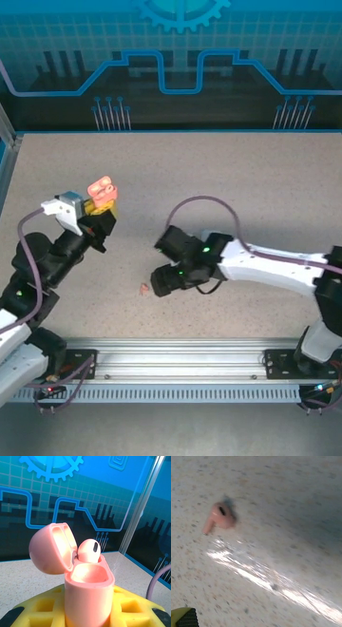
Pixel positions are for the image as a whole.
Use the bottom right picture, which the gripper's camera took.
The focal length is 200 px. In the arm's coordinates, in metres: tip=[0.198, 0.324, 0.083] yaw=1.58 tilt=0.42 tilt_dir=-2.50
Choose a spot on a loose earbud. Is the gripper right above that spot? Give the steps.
Loose earbud: pixel (220, 517)
Where the gripper would land: (293, 575)
Error right in the picture ≈ -0.056 m
Error up in the picture ≈ 0.048 m
Picture right, in the arm's axes = (cos(yaw), sin(yaw)) = (cos(1.58), sin(1.58)) = (-0.009, 1.000)
Picture up, in the arm's axes = (-sin(yaw), cos(yaw)) = (-1.000, -0.009)
Move = error right × picture right + error up × picture up = -0.056 × (-0.009, 1.000) + 0.048 × (-1.000, -0.009) = (-0.047, -0.056) m
Target = tip + move = (0.198, 0.324) + (-0.047, -0.056) = (0.151, 0.268) m
Length of the move = √((-0.047)² + (-0.056)²) = 0.073 m
Lined up (within 0.02 m)? 0.073 ≥ 0.02, so no
